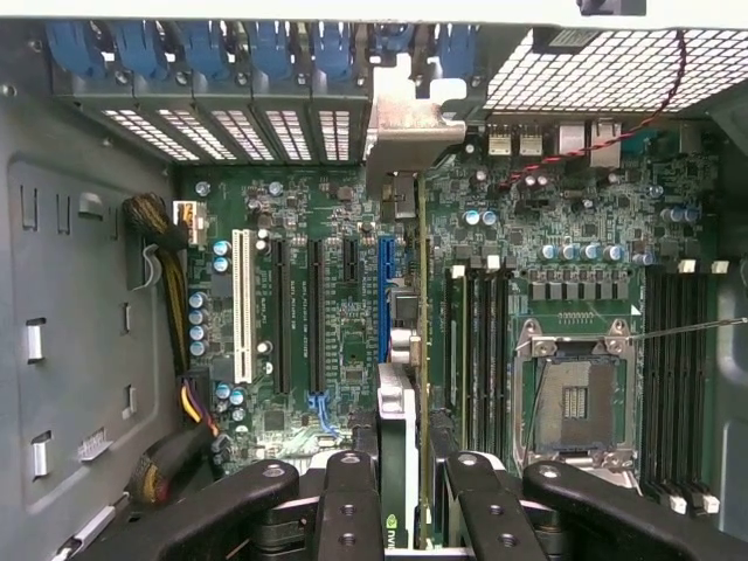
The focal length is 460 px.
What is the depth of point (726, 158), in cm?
27.2
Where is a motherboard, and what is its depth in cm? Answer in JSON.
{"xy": [549, 260], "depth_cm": 27.6}
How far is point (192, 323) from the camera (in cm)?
26.2
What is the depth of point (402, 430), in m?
0.132
